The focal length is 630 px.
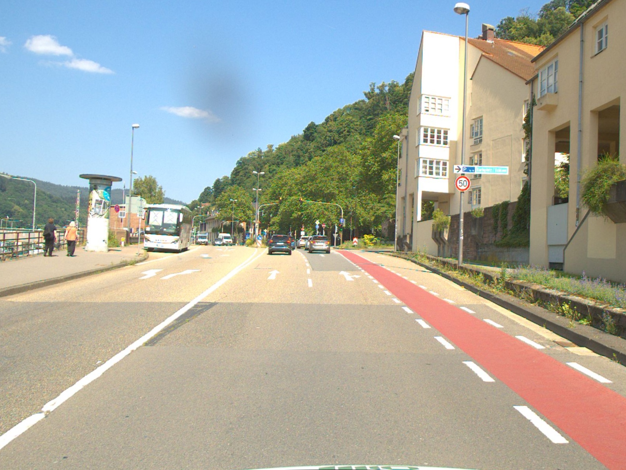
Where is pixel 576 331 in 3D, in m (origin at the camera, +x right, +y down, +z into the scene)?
(3.94, 1.38, 9.32)

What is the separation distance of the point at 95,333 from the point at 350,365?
4.47 m

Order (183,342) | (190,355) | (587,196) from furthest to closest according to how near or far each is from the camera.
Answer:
(587,196) > (183,342) > (190,355)

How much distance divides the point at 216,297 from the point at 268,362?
7728 millimetres

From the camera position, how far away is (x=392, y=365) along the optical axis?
7.41 meters

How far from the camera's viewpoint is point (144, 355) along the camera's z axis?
7.91 m

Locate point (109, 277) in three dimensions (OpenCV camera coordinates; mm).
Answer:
(-7057, 1385, 22188)

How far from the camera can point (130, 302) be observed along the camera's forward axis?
551 inches

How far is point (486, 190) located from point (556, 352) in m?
43.1

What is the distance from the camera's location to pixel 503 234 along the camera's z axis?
114ft

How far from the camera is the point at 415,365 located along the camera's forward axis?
24.3ft

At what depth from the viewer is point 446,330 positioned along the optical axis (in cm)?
1030

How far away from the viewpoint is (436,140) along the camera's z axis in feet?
183

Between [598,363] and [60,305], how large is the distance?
1072cm

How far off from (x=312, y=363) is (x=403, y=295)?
9.00 meters

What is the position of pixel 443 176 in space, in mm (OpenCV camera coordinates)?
(11705, -4982, 56104)

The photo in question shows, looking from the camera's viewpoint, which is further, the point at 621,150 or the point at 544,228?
the point at 544,228

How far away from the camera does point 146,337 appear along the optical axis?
9352 mm

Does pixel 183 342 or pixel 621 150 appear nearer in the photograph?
pixel 183 342

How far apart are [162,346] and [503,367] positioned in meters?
4.49

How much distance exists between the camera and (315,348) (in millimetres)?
8570

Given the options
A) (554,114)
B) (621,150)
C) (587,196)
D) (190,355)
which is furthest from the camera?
(554,114)

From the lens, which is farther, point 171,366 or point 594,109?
point 594,109
